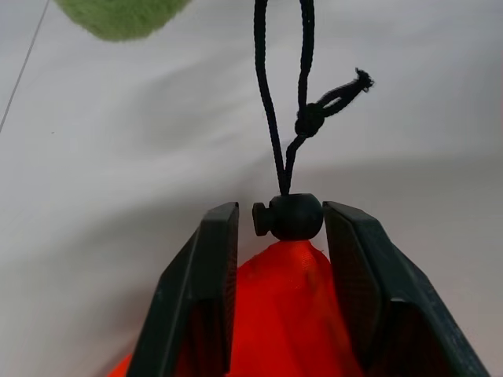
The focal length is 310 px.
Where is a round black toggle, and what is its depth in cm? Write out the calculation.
Location: (292, 217)
Opposite edges: (253, 216), (322, 216)
Size in pixels = 322 - 253 = 69 px
Real size: about 2.3 cm
Depth = focal length * real size / size in pixels = 310 * 2.3 / 69 = 10.3 cm
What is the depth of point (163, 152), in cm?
16.8
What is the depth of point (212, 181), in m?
0.150
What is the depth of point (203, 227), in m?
0.078
